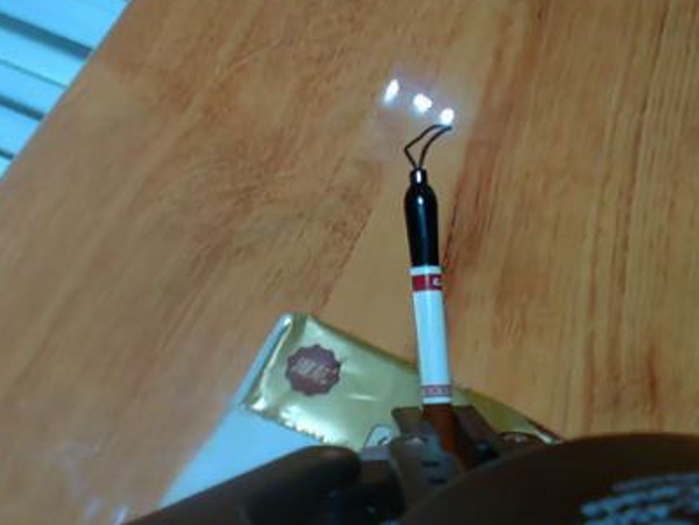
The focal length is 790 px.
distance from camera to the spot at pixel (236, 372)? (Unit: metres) I'd say 0.332 metres.
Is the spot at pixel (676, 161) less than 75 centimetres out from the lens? Yep.
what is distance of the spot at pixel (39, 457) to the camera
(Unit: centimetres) 31.3 centimetres.
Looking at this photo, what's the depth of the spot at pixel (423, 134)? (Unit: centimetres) Its depth is about 38.6 centimetres.
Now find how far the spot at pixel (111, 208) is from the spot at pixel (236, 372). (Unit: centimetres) Approximately 9.9 centimetres.
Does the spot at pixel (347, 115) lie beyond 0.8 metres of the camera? Nope.
